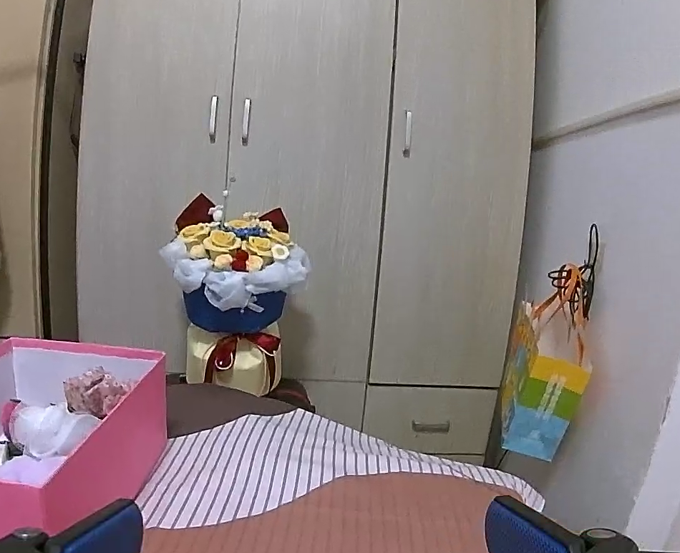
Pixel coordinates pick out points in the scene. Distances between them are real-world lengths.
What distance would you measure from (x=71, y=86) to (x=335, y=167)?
31.60 inches

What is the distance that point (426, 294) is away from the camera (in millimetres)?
1244

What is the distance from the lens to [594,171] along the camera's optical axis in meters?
0.96

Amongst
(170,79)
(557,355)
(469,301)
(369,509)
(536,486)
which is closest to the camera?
(369,509)

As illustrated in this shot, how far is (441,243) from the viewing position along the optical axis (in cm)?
122.9

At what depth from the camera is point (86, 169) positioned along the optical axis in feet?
3.66

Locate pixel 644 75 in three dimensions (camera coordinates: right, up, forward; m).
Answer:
(0.511, 0.366, 0.759)

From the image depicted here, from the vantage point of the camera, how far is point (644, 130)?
2.511ft

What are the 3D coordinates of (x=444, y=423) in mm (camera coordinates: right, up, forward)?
(268, -366, 1304)

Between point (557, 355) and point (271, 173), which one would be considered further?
point (271, 173)

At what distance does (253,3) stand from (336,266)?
647 mm

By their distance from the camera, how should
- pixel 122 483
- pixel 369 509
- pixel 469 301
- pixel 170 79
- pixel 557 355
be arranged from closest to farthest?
pixel 122 483, pixel 369 509, pixel 557 355, pixel 170 79, pixel 469 301

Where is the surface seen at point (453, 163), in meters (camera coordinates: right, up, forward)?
(0.260, 0.266, 1.203)

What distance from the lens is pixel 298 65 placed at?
1.13 meters

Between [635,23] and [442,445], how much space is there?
1086mm

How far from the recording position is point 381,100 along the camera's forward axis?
116.4 centimetres

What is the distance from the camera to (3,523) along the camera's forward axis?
0.879 ft

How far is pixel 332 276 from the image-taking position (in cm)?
121.5

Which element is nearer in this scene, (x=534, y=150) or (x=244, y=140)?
(x=244, y=140)

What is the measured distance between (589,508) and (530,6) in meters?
1.14

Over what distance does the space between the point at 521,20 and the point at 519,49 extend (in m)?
0.08

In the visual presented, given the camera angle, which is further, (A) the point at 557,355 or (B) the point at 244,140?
(B) the point at 244,140

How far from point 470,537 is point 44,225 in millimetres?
904
